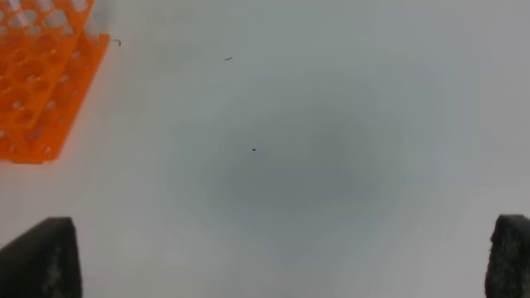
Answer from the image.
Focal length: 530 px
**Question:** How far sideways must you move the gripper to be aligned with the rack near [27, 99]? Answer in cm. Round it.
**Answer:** About 22 centimetres to the left, I think.

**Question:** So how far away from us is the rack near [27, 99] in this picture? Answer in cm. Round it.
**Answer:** 48 centimetres, roughly.

